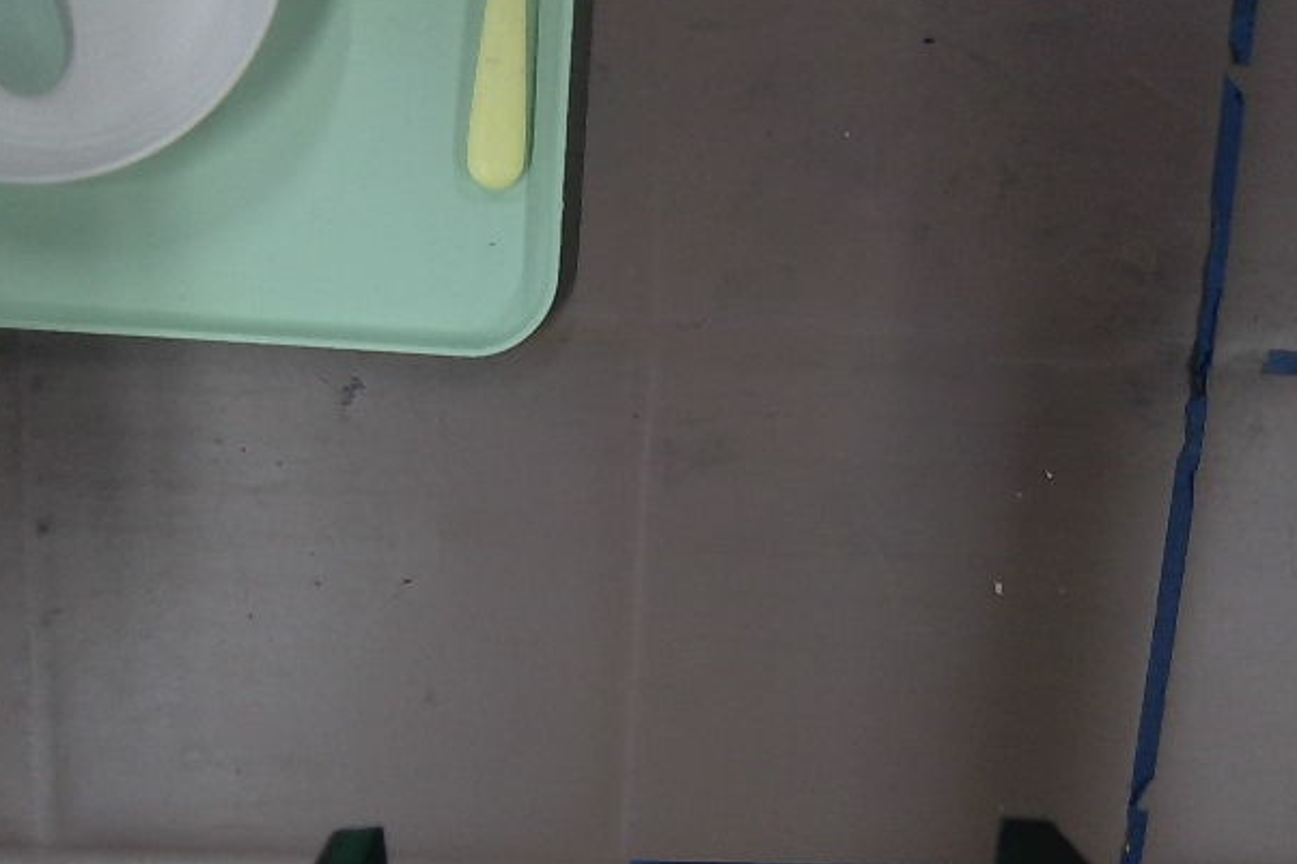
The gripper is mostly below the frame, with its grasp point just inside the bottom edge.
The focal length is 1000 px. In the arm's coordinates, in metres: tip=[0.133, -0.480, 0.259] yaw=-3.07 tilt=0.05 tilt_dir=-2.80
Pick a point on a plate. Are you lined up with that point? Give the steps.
Plate: pixel (164, 39)
Spot straight below the gripper: (616, 572)
Error right in the picture ≈ -0.165 m
Error up in the picture ≈ 0.211 m
Picture right, in the arm's axes = (cos(yaw), sin(yaw)) = (cos(-3.07), sin(-3.07)) = (-0.997, -0.072)
Picture up, in the arm's axes = (-sin(yaw), cos(yaw)) = (0.072, -0.997)
Move = error right × picture right + error up × picture up = -0.165 × (-0.997, -0.072) + 0.211 × (0.072, -0.997) = (0.180, -0.198) m
Target = tip + move = (0.133, -0.480) + (0.180, -0.198) = (0.313, -0.678) m
Distance to move = √(0.180² + (-0.198)²) = 0.268 m
Lined up (within 0.02 m)? 0.268 ≥ 0.02, so no
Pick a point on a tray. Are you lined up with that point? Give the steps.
Tray: pixel (317, 218)
Spot straight below the gripper: (616, 572)
Error right in the picture ≈ -0.113 m
Error up in the picture ≈ 0.145 m
Picture right, in the arm's axes = (cos(yaw), sin(yaw)) = (cos(-3.07), sin(-3.07)) = (-0.997, -0.072)
Picture up, in the arm's axes = (-sin(yaw), cos(yaw)) = (0.072, -0.997)
Move = error right × picture right + error up × picture up = -0.113 × (-0.997, -0.072) + 0.145 × (0.072, -0.997) = (0.123, -0.136) m
Target = tip + move = (0.133, -0.480) + (0.123, -0.136) = (0.256, -0.616) m
Distance to move = √(0.123² + (-0.136)²) = 0.183 m
Lined up (within 0.02 m)? 0.183 ≥ 0.02, so no
